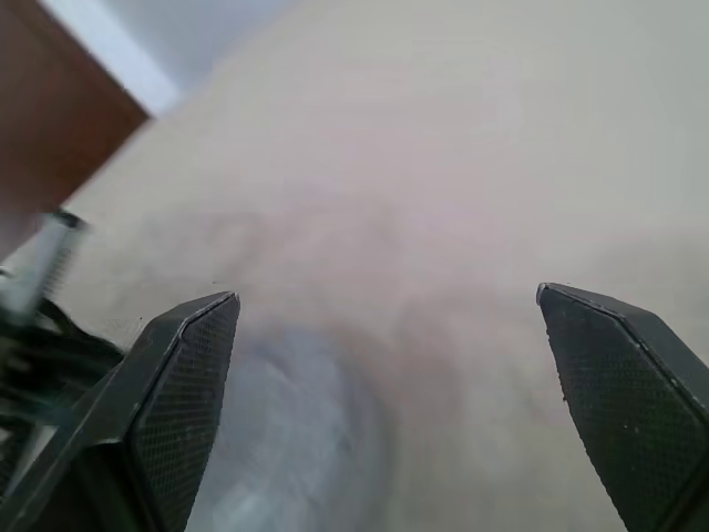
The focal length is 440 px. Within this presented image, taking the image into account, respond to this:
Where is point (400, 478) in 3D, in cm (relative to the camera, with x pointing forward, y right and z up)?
(13.7, 1.6, -6.5)

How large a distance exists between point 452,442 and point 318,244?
0.433 feet

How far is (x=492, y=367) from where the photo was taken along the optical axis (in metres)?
0.146

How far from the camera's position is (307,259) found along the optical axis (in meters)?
0.236

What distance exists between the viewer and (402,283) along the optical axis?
190 millimetres

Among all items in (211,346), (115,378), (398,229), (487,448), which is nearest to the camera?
(115,378)

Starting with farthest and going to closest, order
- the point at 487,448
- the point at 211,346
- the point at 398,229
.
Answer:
the point at 398,229
the point at 487,448
the point at 211,346

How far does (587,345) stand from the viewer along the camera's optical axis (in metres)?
0.082

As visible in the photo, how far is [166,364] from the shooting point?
0.068 metres

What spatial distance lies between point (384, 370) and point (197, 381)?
96 millimetres

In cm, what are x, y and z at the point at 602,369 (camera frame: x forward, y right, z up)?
(7.8, 4.5, -1.8)

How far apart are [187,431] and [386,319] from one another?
0.117 metres

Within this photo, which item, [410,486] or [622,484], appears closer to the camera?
[622,484]

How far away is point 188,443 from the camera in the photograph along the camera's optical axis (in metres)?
0.073

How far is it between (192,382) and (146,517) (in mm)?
21

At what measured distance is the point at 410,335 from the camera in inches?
6.70

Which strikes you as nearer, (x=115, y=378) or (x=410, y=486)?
(x=115, y=378)

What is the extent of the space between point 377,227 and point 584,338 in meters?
0.147

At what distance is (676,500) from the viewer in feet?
0.199

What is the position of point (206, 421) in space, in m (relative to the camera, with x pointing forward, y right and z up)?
(0.083, -0.027, -0.029)

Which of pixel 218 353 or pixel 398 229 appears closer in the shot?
pixel 218 353

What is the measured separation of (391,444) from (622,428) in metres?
0.085

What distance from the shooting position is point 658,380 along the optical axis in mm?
64
